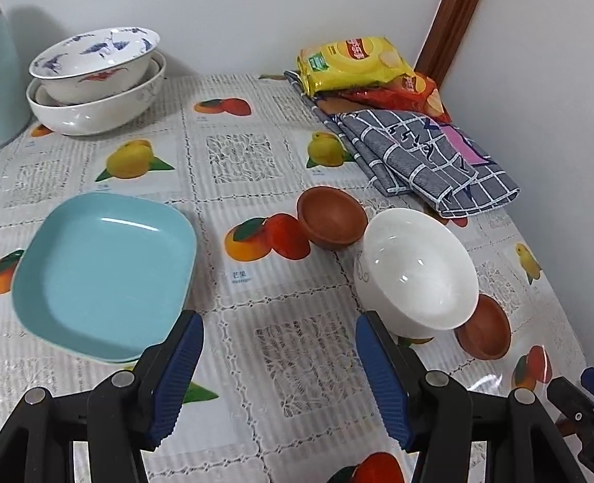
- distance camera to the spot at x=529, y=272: 0.37 m.
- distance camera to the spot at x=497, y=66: 0.49 m.
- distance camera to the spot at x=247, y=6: 0.42 m.
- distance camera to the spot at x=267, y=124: 0.42 m.
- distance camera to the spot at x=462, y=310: 0.25 m.
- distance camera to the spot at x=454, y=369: 0.26 m.
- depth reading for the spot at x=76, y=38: 0.31 m.
